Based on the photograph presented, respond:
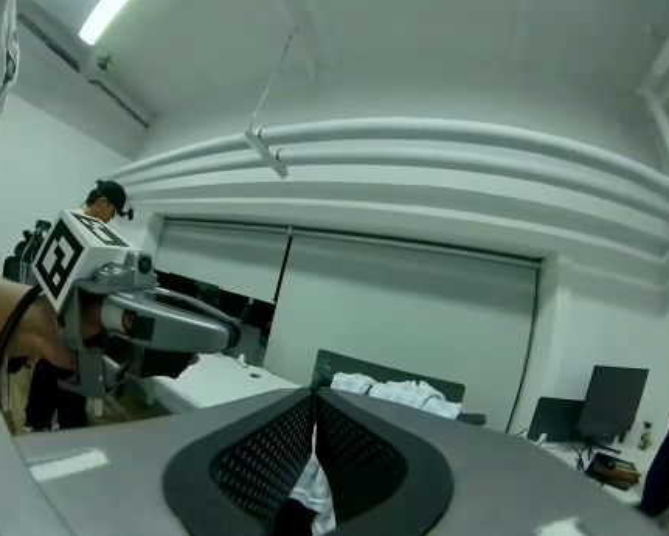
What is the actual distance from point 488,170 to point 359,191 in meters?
0.741

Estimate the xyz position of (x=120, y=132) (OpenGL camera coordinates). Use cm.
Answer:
(-289.3, 190.9, -225.2)

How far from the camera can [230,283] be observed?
1.902m

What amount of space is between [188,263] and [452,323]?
2.358 m

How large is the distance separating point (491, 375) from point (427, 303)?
1.979 ft

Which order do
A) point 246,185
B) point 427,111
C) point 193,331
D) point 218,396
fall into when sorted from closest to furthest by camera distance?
point 193,331, point 218,396, point 427,111, point 246,185

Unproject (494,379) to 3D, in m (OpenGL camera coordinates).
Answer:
(0.989, -0.671, -1.211)

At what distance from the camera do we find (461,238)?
4.342 ft

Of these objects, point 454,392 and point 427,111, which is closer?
point 454,392

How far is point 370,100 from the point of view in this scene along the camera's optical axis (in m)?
1.542

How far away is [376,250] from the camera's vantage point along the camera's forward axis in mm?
1596

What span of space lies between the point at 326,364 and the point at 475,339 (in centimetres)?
91.9

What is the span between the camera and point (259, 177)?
173.5 cm

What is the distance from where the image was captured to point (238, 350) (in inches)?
55.90

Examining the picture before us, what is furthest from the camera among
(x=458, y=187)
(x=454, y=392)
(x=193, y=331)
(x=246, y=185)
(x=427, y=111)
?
(x=246, y=185)

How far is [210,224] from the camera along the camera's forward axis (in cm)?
212.3

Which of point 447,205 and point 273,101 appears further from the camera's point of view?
point 273,101

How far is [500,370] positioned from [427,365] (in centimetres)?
46.2

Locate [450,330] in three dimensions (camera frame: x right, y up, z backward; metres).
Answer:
(0.723, -0.378, -1.354)

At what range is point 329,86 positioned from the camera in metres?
1.678

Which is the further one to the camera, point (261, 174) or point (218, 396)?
point (261, 174)

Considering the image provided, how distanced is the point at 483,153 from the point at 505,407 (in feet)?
5.211

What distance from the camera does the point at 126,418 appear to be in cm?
120.9
